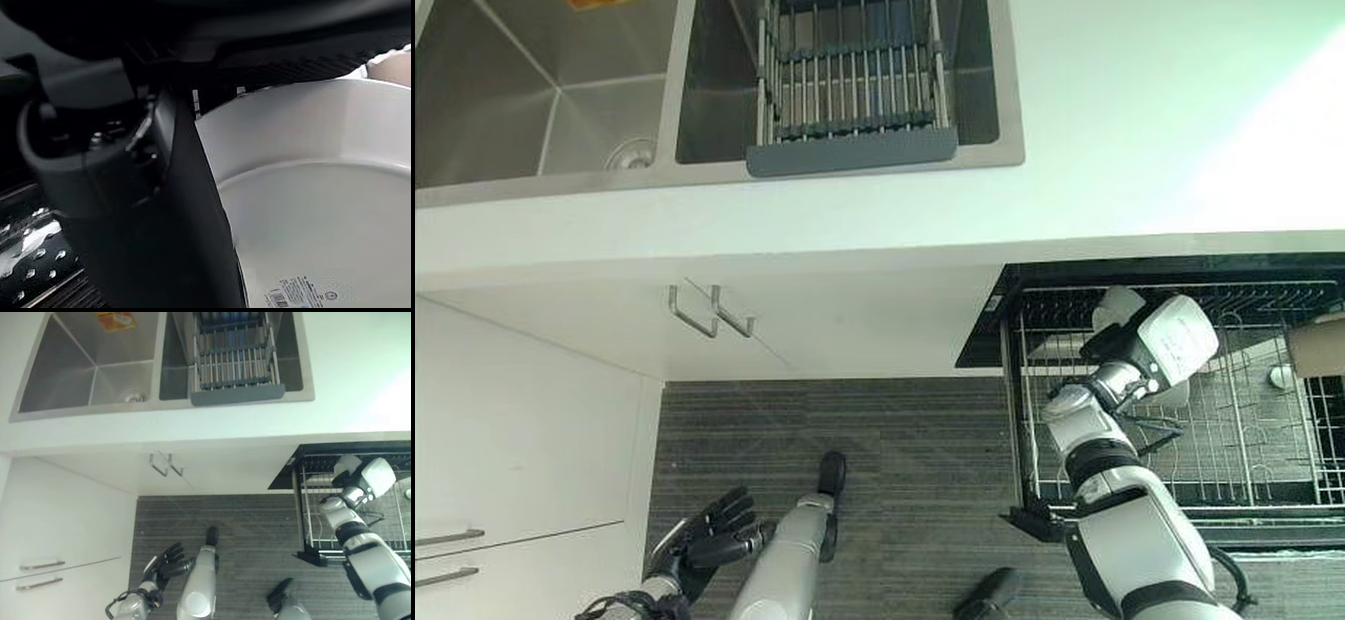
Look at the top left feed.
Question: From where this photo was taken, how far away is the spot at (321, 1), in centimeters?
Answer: 5.1 centimeters

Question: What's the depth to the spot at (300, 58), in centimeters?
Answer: 6.5 centimeters

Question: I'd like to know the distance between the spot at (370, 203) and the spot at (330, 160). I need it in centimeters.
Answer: 2.3 centimeters

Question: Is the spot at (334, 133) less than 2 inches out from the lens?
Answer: no

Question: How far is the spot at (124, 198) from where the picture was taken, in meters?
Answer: 0.061 meters

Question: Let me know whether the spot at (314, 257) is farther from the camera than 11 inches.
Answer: no

